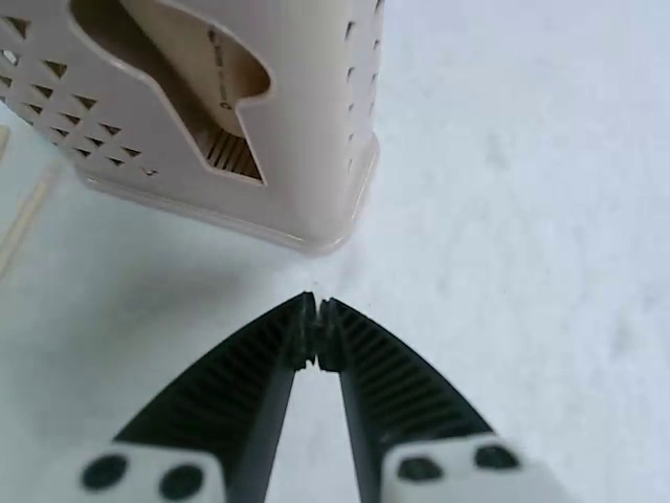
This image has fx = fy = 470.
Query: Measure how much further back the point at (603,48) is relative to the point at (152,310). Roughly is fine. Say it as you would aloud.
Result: four centimetres
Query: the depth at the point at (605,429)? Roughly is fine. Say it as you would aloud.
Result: nineteen centimetres
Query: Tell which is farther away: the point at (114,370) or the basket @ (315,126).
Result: the point at (114,370)
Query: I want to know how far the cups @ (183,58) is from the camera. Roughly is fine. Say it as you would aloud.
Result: thirteen centimetres
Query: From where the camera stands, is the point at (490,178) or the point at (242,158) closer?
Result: the point at (242,158)
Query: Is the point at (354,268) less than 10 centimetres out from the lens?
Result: no
